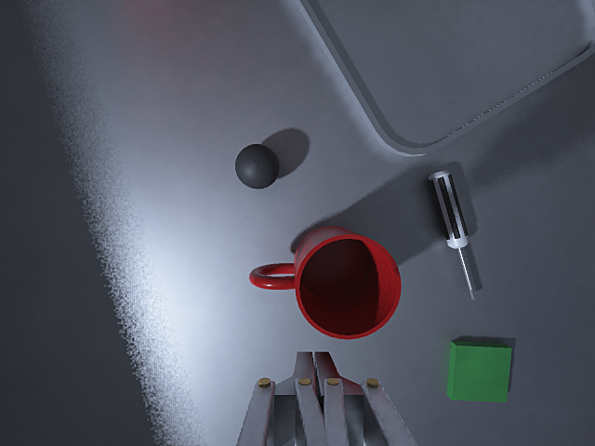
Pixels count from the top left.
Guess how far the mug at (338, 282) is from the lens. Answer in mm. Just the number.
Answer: 298
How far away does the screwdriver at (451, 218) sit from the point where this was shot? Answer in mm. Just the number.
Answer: 282
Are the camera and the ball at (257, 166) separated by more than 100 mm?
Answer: yes
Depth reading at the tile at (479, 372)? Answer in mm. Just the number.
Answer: 300
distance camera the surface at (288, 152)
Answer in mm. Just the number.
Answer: 294
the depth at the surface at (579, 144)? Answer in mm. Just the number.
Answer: 300
